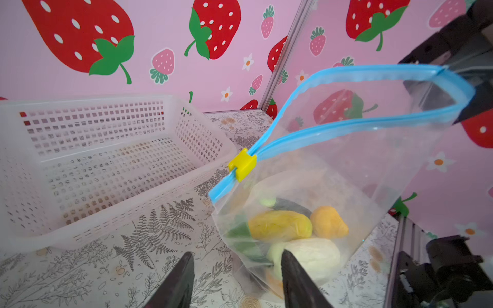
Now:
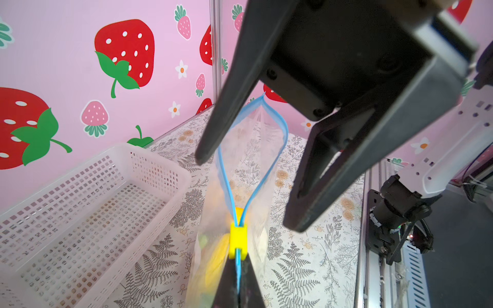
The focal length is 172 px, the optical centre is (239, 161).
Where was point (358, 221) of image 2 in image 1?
[385, 276]
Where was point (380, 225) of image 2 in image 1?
[411, 291]
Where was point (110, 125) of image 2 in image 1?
[170, 78]
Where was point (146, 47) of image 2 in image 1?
[231, 26]
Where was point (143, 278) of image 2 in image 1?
[155, 227]
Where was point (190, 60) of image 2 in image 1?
[258, 58]
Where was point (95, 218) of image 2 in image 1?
[128, 151]
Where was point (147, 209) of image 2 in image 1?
[178, 166]
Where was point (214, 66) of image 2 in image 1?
[274, 74]
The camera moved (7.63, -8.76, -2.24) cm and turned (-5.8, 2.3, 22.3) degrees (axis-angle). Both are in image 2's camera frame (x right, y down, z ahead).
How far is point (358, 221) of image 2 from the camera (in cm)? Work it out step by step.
Match in image 1: (385, 276)
Lens distortion: small, but non-square pixels can throw off triangulation
Depth ≈ 47.2 cm
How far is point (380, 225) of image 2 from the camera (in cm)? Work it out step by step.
Match in image 1: (411, 291)
Lens distortion: small, but non-square pixels can throw off triangulation
Depth ≈ 44.8 cm
